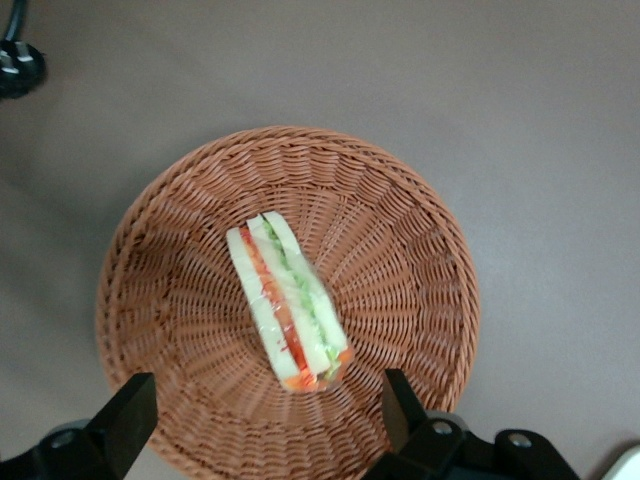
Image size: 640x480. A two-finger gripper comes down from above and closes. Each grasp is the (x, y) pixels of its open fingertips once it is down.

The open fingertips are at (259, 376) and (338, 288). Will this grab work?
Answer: Yes

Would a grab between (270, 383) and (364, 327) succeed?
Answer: Yes

